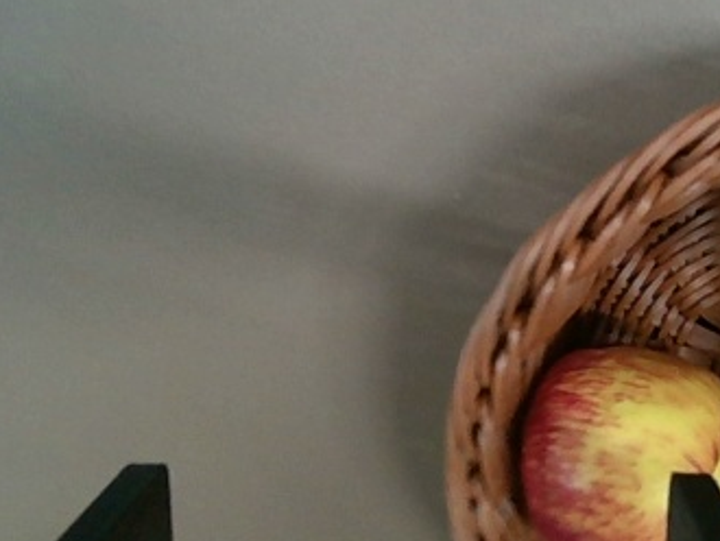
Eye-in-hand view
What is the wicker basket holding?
A red and yellow apple

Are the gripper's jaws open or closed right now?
Open

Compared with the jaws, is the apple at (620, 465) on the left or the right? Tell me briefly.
To grasp the apple at (620, 465), the jaws have to slide right.

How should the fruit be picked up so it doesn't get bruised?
Grip it gently, without squeezing hard

